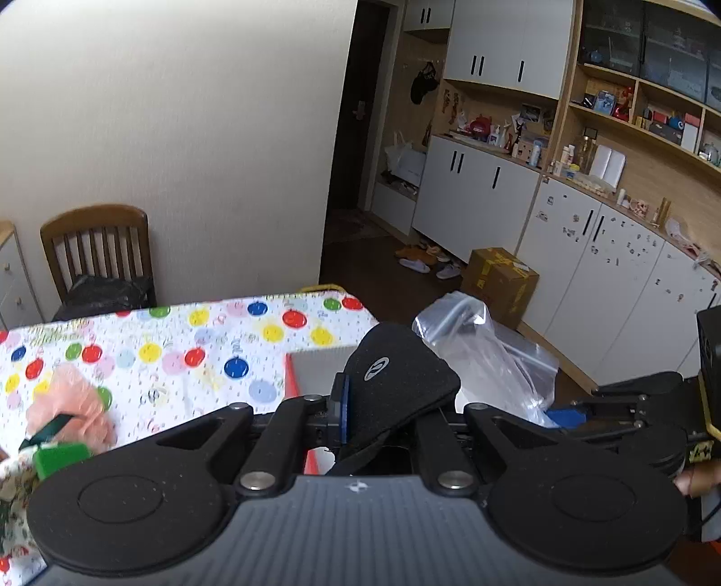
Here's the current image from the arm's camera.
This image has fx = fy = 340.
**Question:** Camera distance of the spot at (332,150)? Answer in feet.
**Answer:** Roughly 4.1 feet

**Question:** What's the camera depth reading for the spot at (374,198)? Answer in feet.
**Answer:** Roughly 10.4 feet

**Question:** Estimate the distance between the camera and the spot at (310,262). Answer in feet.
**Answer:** Roughly 5.0 feet

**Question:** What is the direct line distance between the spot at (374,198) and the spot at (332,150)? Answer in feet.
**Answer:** Roughly 6.4 feet

